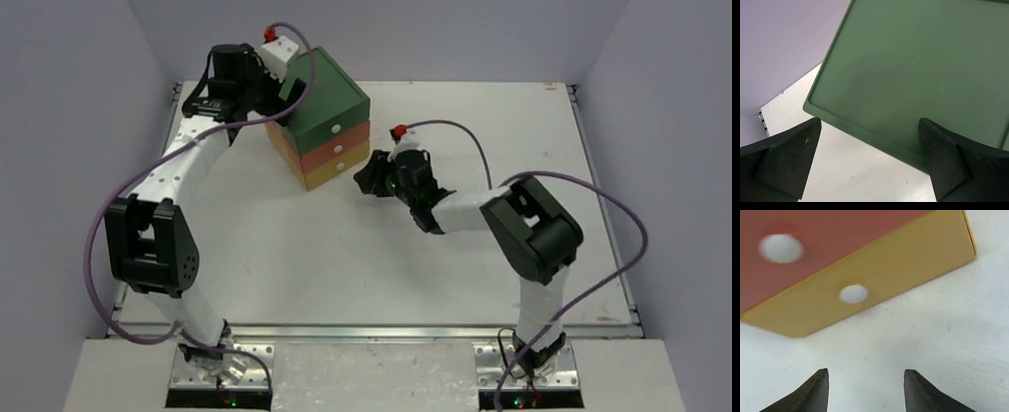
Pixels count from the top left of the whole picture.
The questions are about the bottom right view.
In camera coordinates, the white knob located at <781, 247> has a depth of 6.0in.
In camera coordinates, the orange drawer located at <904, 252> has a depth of 7.3in.
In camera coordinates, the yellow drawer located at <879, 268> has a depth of 7.8in.
